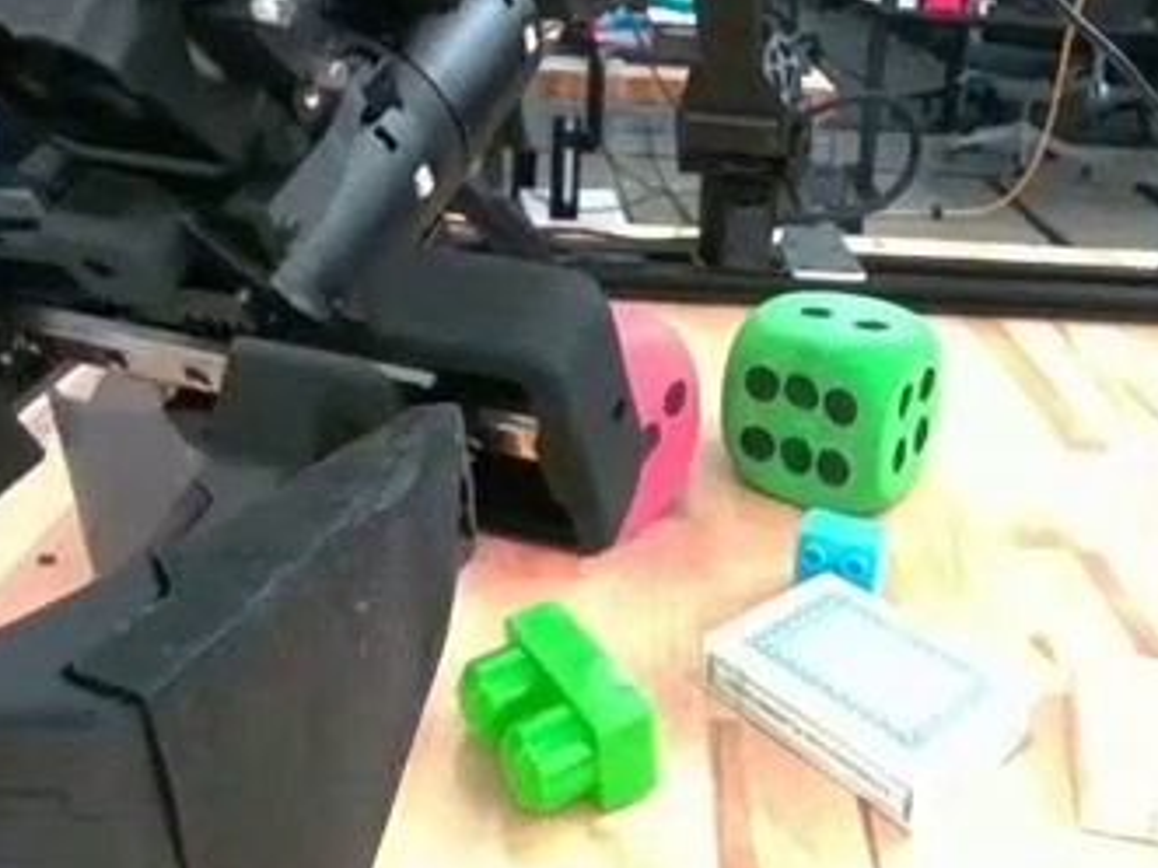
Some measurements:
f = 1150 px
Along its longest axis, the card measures 9cm.
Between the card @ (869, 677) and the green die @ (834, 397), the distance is 14cm.
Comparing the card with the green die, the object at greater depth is the green die.
